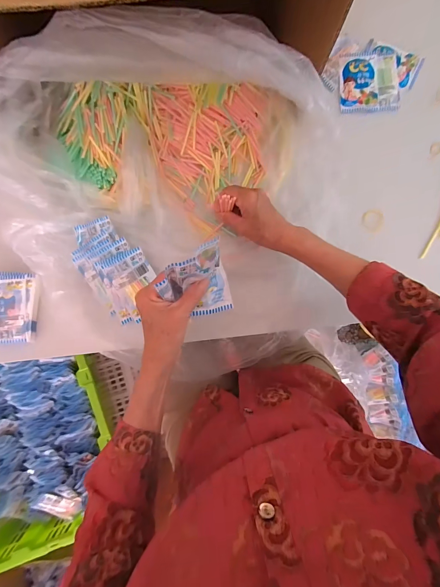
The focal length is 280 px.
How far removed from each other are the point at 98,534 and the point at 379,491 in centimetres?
28.1

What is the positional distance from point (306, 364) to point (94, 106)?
21.62 inches

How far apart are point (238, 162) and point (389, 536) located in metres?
0.49

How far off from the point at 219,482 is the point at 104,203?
40.0 cm

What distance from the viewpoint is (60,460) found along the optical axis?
1.956 feet

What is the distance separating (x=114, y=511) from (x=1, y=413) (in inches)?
21.89

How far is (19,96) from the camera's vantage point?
1.197ft

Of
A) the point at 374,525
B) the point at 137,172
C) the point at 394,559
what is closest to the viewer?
the point at 394,559

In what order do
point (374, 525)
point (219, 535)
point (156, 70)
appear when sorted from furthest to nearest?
point (156, 70), point (219, 535), point (374, 525)

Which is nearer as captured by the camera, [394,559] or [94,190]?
[394,559]

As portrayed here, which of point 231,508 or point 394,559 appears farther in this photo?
point 231,508

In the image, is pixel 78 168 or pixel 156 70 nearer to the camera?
pixel 156 70

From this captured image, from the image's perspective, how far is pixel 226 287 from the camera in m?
0.35

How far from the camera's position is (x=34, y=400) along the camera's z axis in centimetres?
61.1

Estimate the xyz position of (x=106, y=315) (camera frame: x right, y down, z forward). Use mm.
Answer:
(-180, 36, 450)

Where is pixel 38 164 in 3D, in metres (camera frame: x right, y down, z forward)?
(-0.264, -0.187, 0.410)

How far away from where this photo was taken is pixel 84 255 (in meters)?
0.43

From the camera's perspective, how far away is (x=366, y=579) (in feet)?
0.60

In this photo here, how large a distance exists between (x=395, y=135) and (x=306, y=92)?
317mm

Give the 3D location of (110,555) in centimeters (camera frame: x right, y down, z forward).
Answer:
(-10.4, 24.9, 26.9)

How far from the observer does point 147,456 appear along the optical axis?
33.1cm

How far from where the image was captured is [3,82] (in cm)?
32.3

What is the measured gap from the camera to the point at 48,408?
2.037 feet
